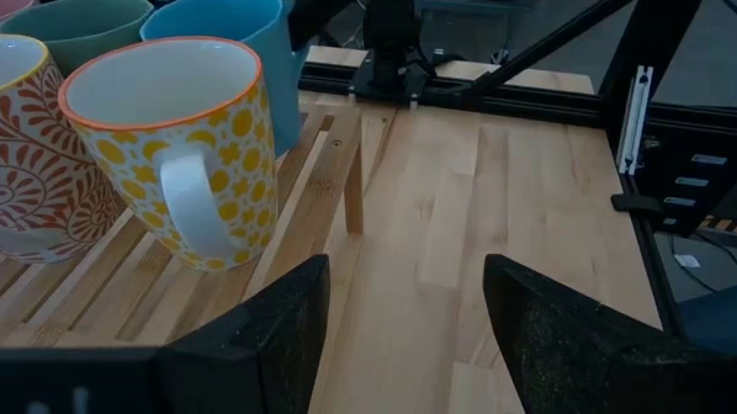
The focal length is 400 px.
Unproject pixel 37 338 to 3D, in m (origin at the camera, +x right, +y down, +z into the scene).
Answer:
(-0.170, 0.067, 0.206)

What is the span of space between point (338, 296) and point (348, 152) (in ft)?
0.550

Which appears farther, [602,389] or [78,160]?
[78,160]

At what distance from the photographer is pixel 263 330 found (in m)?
0.065

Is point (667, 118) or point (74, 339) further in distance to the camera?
point (667, 118)

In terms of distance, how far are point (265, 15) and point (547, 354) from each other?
275mm

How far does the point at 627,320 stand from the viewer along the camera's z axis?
66 millimetres

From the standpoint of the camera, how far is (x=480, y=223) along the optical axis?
48.2 cm

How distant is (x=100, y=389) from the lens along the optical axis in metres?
0.035

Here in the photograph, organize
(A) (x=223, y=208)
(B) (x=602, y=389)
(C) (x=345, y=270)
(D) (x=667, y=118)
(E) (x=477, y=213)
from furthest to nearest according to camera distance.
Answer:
(D) (x=667, y=118), (E) (x=477, y=213), (C) (x=345, y=270), (A) (x=223, y=208), (B) (x=602, y=389)

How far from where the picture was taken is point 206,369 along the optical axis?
0.046 metres

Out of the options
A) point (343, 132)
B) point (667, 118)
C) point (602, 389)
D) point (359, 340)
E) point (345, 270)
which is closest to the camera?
point (602, 389)

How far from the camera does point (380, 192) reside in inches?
20.38

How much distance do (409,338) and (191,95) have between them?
280 millimetres

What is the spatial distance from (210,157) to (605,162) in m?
0.581

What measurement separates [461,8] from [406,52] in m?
2.175

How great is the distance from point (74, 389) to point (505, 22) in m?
3.320

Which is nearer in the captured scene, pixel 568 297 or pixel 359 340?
pixel 568 297

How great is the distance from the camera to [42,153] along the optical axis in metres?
0.191

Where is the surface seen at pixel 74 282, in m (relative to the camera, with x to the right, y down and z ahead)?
(-0.167, 0.043, 0.229)

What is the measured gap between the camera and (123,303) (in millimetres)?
219

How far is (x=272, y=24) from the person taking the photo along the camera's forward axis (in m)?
0.235

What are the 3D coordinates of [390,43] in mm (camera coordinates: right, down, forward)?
(34, -258, 627)
